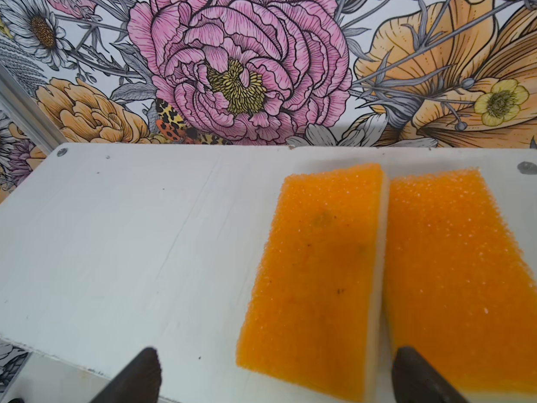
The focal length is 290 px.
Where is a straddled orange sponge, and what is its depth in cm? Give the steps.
Position in the image: (311, 321)
Edge pixels: (302, 385), (331, 171)
Size in pixels = sqrt((331 - 302)^2 + (385 - 171)^2) = 216 px
Actual size: about 11.9 cm
Distance = focal length * actual size / size in pixels = 290 * 11.9 / 216 = 16.0 cm
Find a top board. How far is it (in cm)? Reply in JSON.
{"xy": [121, 247], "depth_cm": 23.8}
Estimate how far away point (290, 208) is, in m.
0.19
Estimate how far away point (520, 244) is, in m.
0.17
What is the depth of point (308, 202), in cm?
19.1
